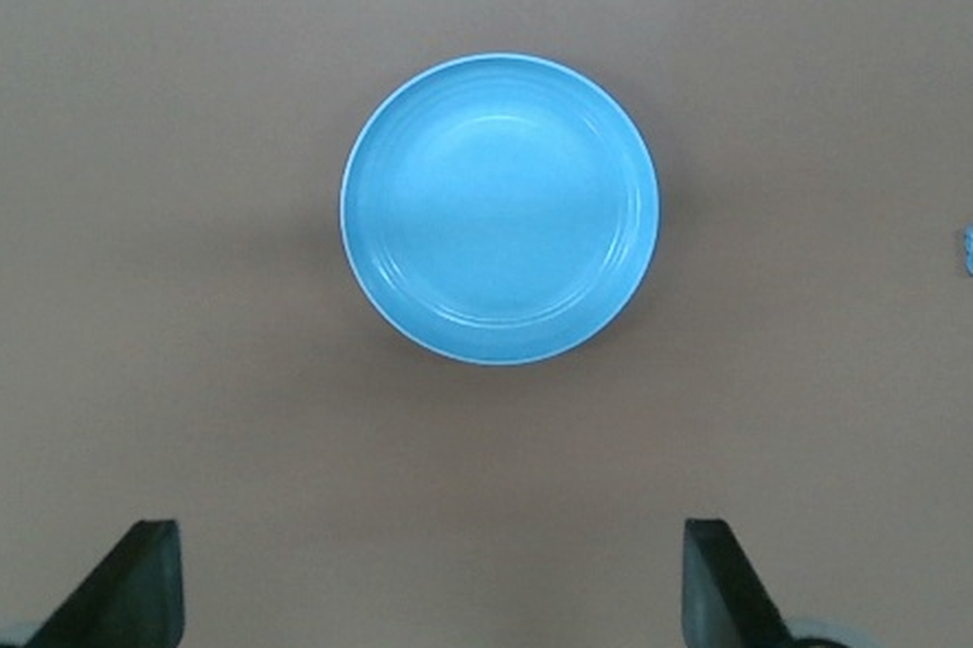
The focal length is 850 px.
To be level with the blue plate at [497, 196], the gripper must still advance 0.386 metres.
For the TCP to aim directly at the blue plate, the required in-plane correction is 0.016 metres right and 0.041 metres up.
